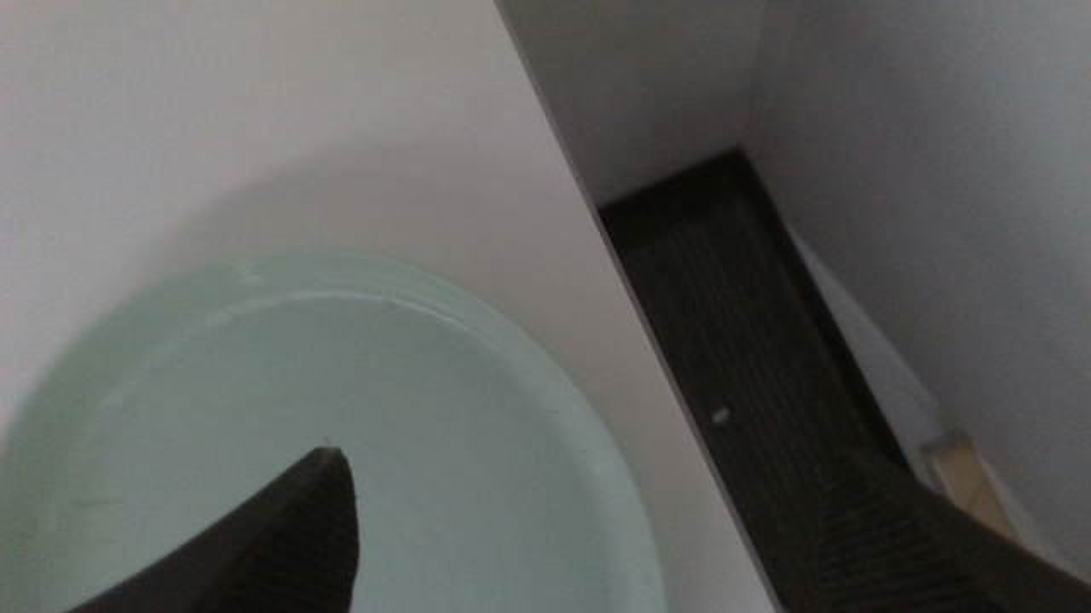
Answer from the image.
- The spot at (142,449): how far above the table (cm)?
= 0.0
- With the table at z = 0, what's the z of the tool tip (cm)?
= 8.3
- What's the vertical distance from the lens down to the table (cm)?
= 20.3
